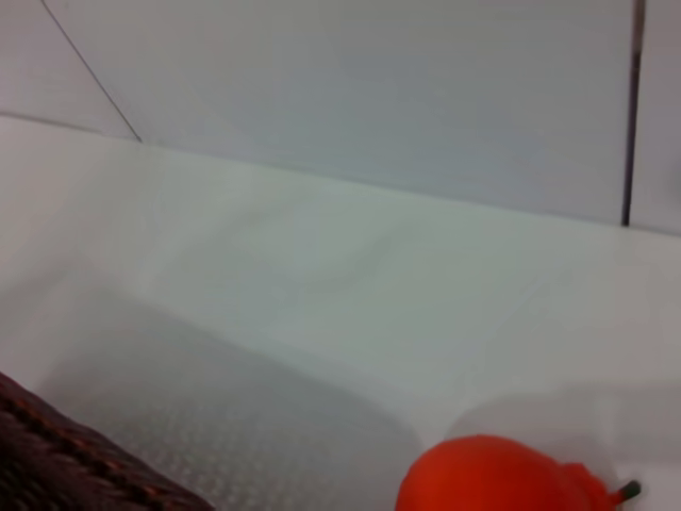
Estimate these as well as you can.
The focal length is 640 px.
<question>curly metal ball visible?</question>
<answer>no</answer>
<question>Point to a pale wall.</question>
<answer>(372, 96)</answer>
